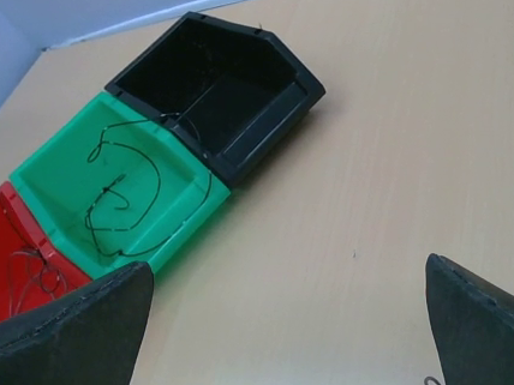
Query: Which side of the image has the green plastic bin @ x=78, y=184 in it, left or right?
1) right
2) left
Result: 2
Query: For the green plastic bin @ x=78, y=184 to come late in a sideways sweep across the picture, which side should the sweep start on, left or right?
1) left
2) right
Result: 2
